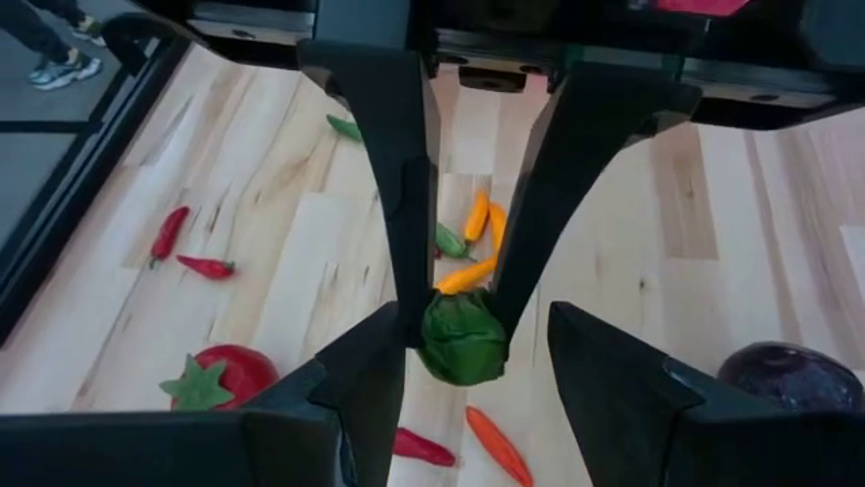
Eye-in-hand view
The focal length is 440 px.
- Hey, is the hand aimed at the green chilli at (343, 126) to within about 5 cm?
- no
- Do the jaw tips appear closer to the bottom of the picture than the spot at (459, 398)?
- no
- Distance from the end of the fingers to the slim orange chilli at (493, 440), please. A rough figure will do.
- about 0.20 m
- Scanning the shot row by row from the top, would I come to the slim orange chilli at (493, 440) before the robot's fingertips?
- no
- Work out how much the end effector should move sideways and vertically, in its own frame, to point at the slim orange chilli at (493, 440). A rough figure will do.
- right: 0.03 m; down: 0.16 m
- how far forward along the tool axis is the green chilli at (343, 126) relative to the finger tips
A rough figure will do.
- about 0.36 m
